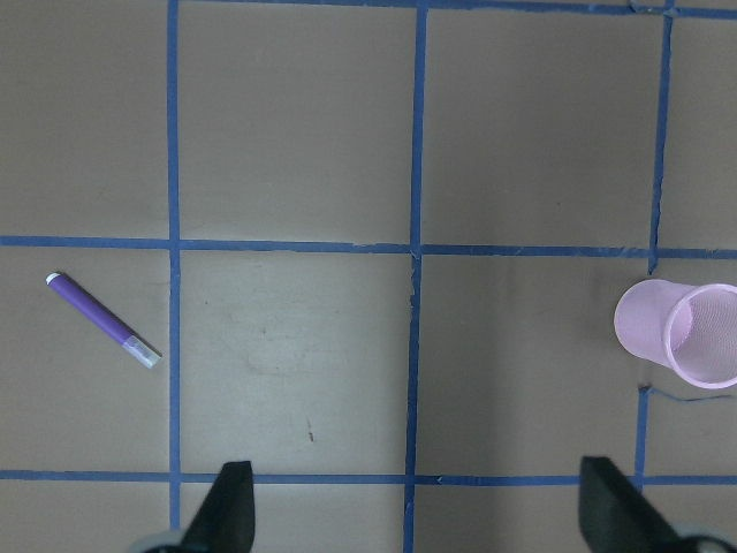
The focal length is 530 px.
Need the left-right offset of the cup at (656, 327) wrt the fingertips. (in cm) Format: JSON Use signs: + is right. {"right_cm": 23.0}
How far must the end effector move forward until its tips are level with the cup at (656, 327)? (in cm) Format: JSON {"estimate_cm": 29.9}
